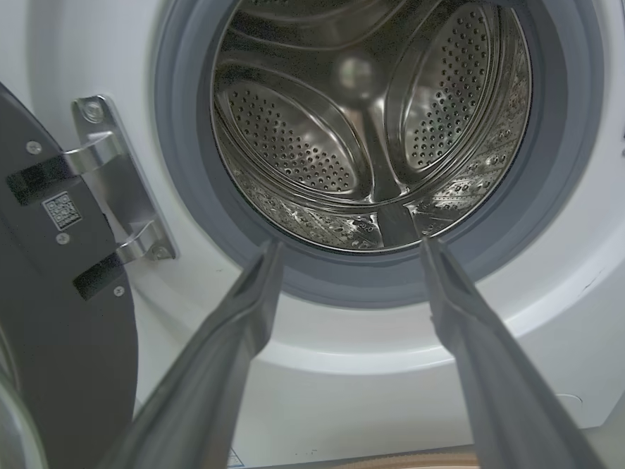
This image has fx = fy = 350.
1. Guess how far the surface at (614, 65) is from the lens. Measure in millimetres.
217 millimeters
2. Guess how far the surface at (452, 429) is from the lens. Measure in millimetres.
451 millimeters
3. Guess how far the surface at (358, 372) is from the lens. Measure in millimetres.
387 millimeters
